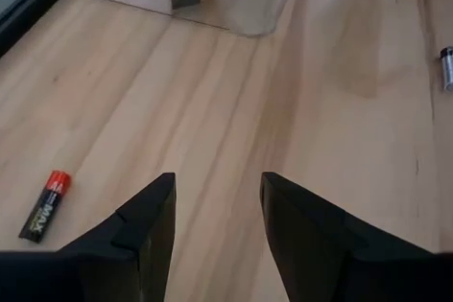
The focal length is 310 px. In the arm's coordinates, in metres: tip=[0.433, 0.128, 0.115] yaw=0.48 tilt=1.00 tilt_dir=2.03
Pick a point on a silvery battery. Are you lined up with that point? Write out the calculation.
Silvery battery: pixel (451, 66)
Spot straight below the gripper: (199, 265)
Gap right in the picture ≈ 0.234 m
Gap up in the picture ≈ 0.167 m
Picture right, in the arm's axes = (cos(yaw), sin(yaw)) = (cos(0.48), sin(0.48)) = (0.887, 0.462)
Picture up, in the arm's axes = (-sin(yaw), cos(yaw)) = (-0.462, 0.887)
Move = gap right × picture right + gap up × picture up = 0.234 × (0.887, 0.462) + 0.167 × (-0.462, 0.887) = (0.130, 0.256) m
Goal = tip + move = (0.433, 0.128) + (0.130, 0.256) = (0.563, 0.384) m
Length of the move = √(0.130² + 0.256²) = 0.287 m
Lined up (within 0.02 m)? 0.287 ≥ 0.02, so no
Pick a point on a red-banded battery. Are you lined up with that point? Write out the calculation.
Red-banded battery: pixel (47, 207)
Spot straight below the gripper: (199, 265)
Gap right in the picture ≈ -0.099 m
Gap up in the picture ≈ 0.032 m
Picture right, in the arm's axes = (cos(yaw), sin(yaw)) = (cos(0.48), sin(0.48)) = (0.887, 0.462)
Picture up, in the arm's axes = (-sin(yaw), cos(yaw)) = (-0.462, 0.887)
Move = gap right × picture right + gap up × picture up = -0.099 × (0.887, 0.462) + 0.032 × (-0.462, 0.887) = (-0.103, -0.017) m
Goal = tip + move = (0.433, 0.128) + (-0.103, -0.017) = (0.330, 0.111) m
Length of the move = √((-0.103)² + (-0.017)²) = 0.104 m
Lined up (within 0.02 m)? 0.104 ≥ 0.02, so no
